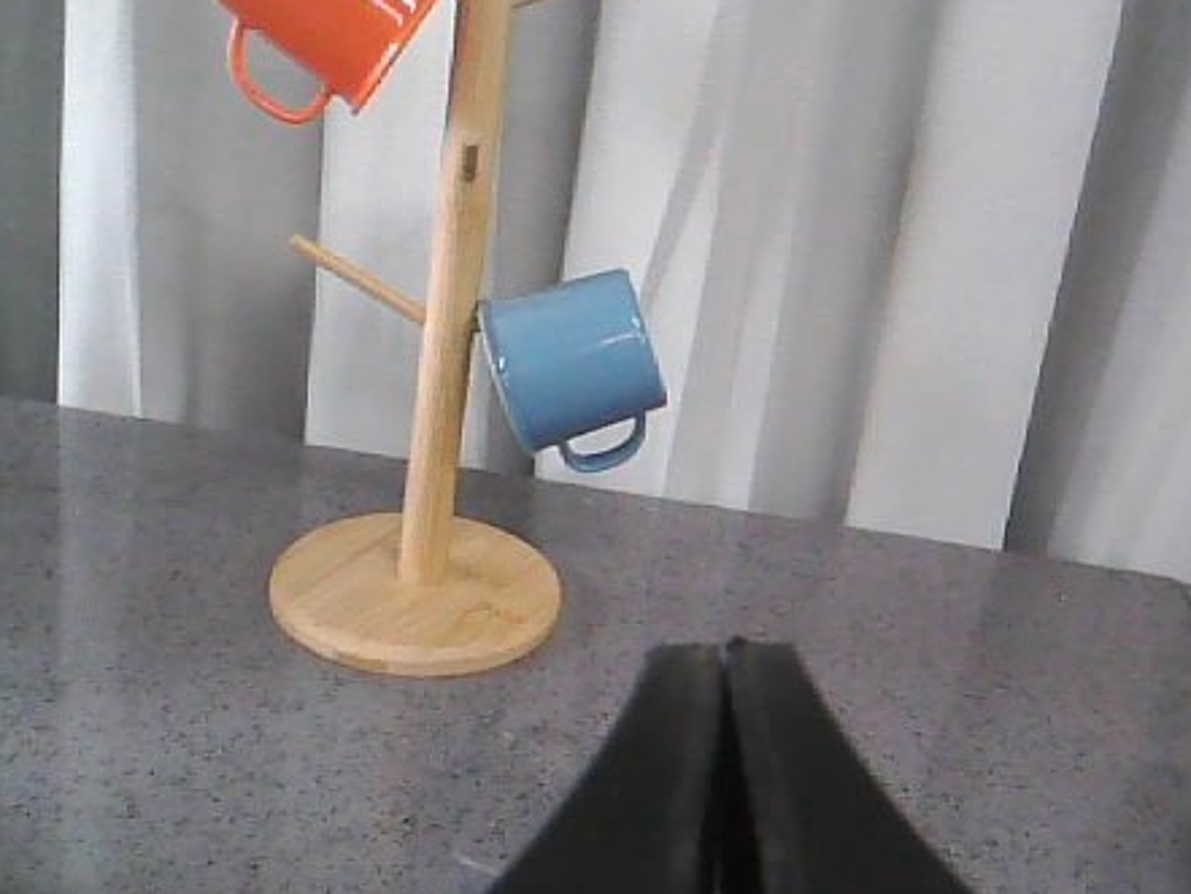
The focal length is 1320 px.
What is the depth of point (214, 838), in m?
0.456
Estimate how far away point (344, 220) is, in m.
0.715
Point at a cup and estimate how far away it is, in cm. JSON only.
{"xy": [573, 363], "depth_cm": 55.4}
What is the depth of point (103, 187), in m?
0.688
